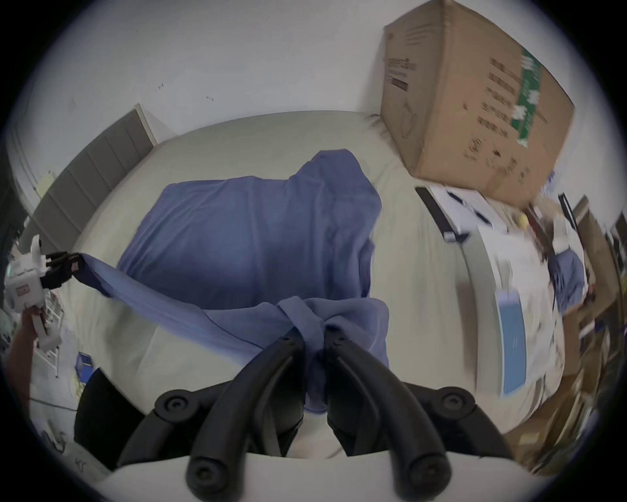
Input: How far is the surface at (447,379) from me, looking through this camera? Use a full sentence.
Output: The surface at (447,379) is at a depth of 18.3 centimetres.
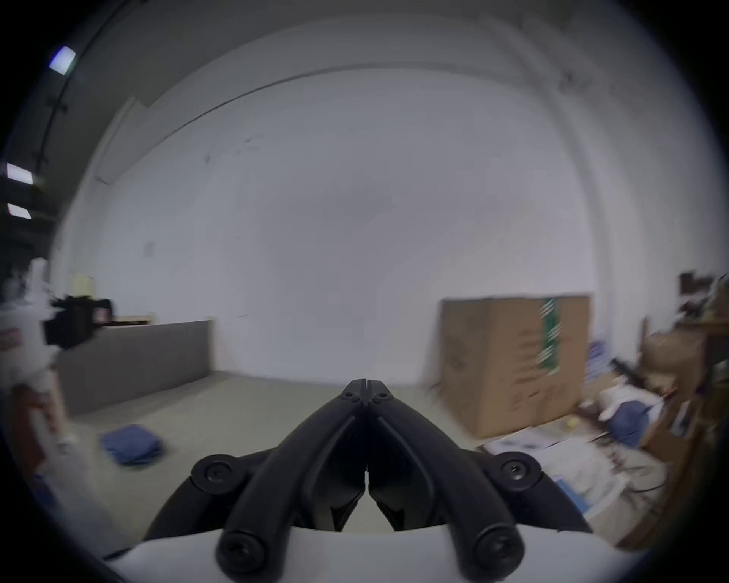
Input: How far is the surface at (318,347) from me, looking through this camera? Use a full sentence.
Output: The surface at (318,347) is at a depth of 126.4 centimetres.
